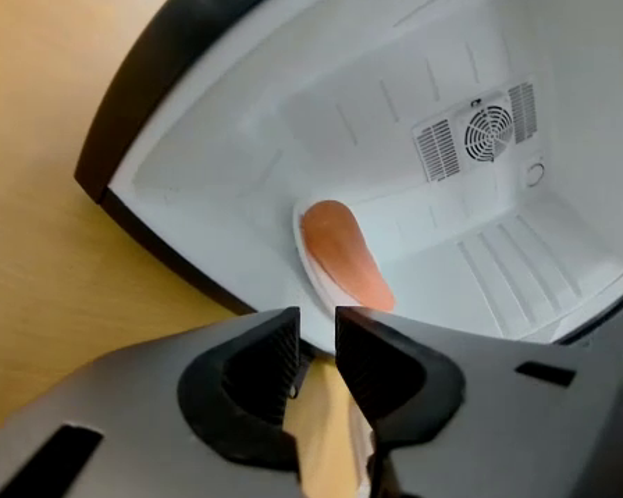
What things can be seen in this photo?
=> A white compartment with a vented fan, an orange-brown rounded object, a wooden-looking surface, and a grey and black gripper are in view.
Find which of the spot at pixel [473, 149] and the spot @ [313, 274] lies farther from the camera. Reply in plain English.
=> It would be the spot at pixel [473, 149].
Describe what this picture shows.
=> A gripper's black-tipped fingers point toward an open white compartment with a round fan grille on its inner wall and an elongated orange-brown object lying inside.
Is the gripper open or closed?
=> Slightly open
